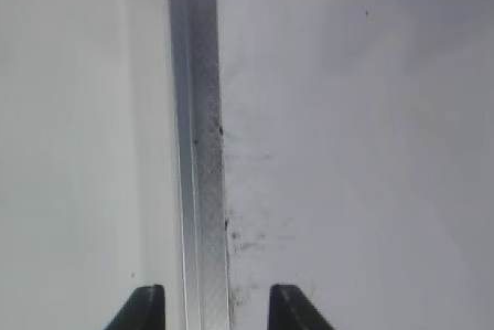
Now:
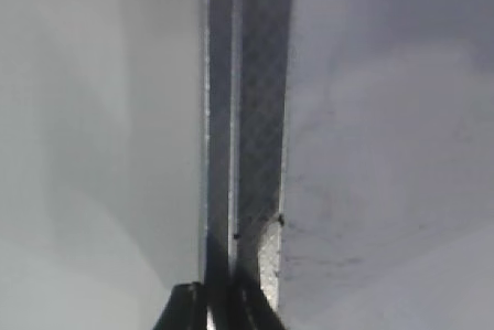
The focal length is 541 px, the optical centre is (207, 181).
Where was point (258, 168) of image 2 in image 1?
[206, 99]
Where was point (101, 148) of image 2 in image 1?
[116, 93]
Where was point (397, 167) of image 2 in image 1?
[286, 97]
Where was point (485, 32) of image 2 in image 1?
[322, 18]
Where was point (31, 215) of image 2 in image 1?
[75, 137]
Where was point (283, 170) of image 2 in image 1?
[220, 100]
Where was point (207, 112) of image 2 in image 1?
[175, 67]
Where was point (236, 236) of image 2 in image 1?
[196, 142]
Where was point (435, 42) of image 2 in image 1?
[296, 25]
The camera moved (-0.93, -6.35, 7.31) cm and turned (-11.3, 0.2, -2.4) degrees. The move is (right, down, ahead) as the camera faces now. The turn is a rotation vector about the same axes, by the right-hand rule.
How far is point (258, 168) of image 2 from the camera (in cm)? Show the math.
In image 1: (206, 99)
Lens distortion: small
Corrected for the turn = (206, 99) rotated by (11.3, -0.2, 2.4) degrees = (210, -15)
Shift in y = -15 - 168 = -183 px
Pixels from centre = -15 - 181 = -196 px
Depth = (focal length * move down - pixels from centre * move ahead) / shift = (541 * (-6.35) - (-196) * 7.31) / (-183) = (-3435.35 - (-1432.76)) / (-183) = -2002.59 / (-183) = 10.9 cm
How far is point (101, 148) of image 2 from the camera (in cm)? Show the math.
In image 1: (116, 93)
Lens distortion: small
Corrected for the turn = (116, 93) rotated by (11.3, -0.2, 2.4) degrees = (115, -26)
Shift in y = -26 - 148 = -174 px
Pixels from centre = -26 - 181 = -207 px
Depth = (focal length * move down - pixels from centre * move ahead) / shift = (541 * (-6.35) - (-207) * 7.31) / (-174) = (-3435.35 - (-1513.17)) / (-174) = -1922.18 / (-174) = 11.0 cm
